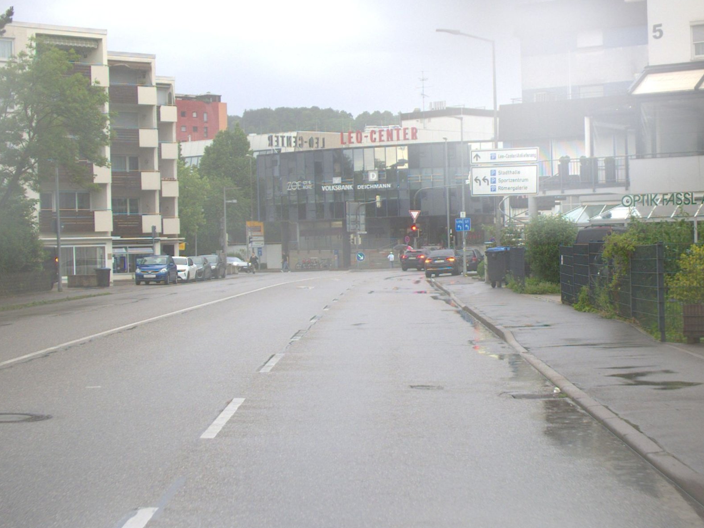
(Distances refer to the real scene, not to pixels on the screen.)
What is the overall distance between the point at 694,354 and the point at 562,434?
103ft

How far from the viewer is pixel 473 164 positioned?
50.7 meters

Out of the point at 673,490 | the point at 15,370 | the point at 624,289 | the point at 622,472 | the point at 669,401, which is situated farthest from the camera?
the point at 624,289

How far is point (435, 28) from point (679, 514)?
4240 cm

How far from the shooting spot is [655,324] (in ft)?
75.6

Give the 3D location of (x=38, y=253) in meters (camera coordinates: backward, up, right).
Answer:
(-56.47, 0.37, -11.59)

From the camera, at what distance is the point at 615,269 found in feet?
89.4

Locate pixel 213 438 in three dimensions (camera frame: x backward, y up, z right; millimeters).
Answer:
(-11732, -1329, -1064)

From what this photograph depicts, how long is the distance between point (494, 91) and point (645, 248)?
2686 centimetres

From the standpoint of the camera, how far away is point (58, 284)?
2318 inches

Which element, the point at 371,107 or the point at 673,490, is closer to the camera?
the point at 673,490

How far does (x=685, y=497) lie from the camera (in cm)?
916

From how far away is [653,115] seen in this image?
53.4 metres

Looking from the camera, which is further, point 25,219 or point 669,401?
point 25,219

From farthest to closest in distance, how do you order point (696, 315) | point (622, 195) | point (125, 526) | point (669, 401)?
1. point (622, 195)
2. point (696, 315)
3. point (669, 401)
4. point (125, 526)

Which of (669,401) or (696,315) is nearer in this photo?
(669,401)

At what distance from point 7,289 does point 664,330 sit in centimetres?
3291

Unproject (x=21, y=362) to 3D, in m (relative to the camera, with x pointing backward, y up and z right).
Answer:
(-18.68, -1.19, -4.04)

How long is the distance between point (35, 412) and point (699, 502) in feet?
21.7

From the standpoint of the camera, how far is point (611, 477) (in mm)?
9870

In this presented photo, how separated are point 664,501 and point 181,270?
69.9 m

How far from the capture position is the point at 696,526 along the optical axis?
318 inches

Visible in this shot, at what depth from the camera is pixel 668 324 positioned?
21.6m
